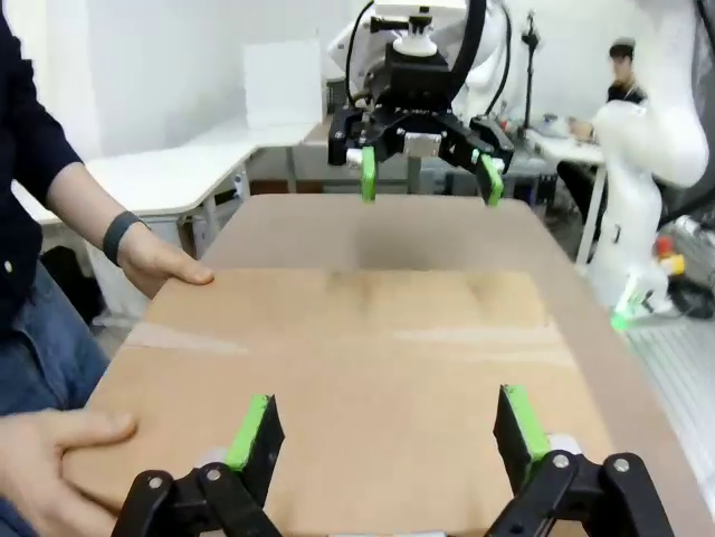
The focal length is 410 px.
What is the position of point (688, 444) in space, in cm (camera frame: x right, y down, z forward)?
(48.0, 24.6, 40.9)

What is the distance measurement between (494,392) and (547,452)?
0.529 feet

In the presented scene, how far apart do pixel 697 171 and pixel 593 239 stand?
5.198ft

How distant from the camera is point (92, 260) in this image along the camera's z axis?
166.2 cm

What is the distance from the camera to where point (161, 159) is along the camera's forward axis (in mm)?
1174

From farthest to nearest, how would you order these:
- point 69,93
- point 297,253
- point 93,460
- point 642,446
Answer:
point 69,93 > point 297,253 > point 642,446 > point 93,460

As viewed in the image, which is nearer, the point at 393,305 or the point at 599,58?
the point at 393,305

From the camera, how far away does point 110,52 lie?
135.2 cm

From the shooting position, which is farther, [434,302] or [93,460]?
[434,302]

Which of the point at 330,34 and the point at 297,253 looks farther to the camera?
the point at 330,34

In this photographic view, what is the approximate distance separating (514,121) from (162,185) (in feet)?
6.213

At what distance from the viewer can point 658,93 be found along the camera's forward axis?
1.499 feet

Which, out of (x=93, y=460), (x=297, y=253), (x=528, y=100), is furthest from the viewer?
(x=528, y=100)

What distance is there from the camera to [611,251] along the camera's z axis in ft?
2.095

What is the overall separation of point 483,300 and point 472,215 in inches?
17.01

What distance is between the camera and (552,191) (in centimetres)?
162.8

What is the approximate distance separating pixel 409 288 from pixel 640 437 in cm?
27.6

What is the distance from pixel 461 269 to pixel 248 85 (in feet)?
5.482

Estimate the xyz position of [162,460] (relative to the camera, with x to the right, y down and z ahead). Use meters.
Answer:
(-0.114, 0.108, 0.201)

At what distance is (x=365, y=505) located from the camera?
0.185 metres

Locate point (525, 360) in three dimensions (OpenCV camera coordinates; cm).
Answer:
(12.1, 6.2, 27.1)

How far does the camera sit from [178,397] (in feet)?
0.799

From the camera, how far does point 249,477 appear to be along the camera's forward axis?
0.103m
